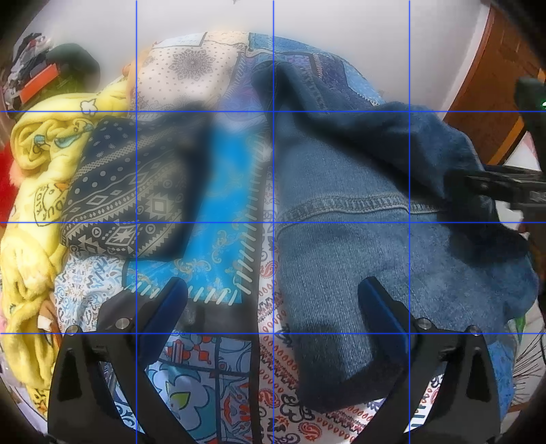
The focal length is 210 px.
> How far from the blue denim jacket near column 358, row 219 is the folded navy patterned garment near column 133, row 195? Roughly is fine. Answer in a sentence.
The segment joining the folded navy patterned garment near column 133, row 195 and the blue denim jacket near column 358, row 219 has a length of 232 millimetres.
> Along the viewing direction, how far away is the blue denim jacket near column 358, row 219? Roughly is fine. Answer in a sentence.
Along the camera's viewing axis, the blue denim jacket near column 358, row 219 is 129 millimetres out.
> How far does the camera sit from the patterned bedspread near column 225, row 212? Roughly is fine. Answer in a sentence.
The patterned bedspread near column 225, row 212 appears at a camera distance of 193 millimetres.
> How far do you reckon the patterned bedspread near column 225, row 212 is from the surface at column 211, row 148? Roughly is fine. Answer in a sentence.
The surface at column 211, row 148 lies at a distance from the patterned bedspread near column 225, row 212 of about 111 millimetres.
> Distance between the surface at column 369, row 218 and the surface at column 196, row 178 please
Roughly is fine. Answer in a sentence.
distance from the surface at column 369, row 218 to the surface at column 196, row 178 is roughly 188 millimetres
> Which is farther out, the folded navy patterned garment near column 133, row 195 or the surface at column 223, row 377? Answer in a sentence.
Ranking the folded navy patterned garment near column 133, row 195 and the surface at column 223, row 377 by depth, the farther comes out as the folded navy patterned garment near column 133, row 195.
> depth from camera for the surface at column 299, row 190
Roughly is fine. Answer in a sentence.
The depth at the surface at column 299, row 190 is 148 millimetres.
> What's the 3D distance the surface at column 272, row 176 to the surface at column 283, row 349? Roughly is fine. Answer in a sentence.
The estimated distance from the surface at column 283, row 349 to the surface at column 272, row 176 is 157 millimetres.
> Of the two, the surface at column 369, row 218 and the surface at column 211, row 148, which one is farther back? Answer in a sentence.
Of the surface at column 369, row 218 and the surface at column 211, row 148, the camera is farther from the surface at column 211, row 148.
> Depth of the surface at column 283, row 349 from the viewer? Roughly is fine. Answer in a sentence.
The surface at column 283, row 349 has a depth from the camera of 129 millimetres.
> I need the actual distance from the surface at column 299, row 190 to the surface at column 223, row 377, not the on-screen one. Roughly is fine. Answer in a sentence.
Between the surface at column 299, row 190 and the surface at column 223, row 377, the distance is 150 millimetres.
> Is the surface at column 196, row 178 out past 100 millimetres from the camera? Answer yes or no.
yes
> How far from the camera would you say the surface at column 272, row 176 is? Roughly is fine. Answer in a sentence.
The distance from the camera to the surface at column 272, row 176 is 208 millimetres.
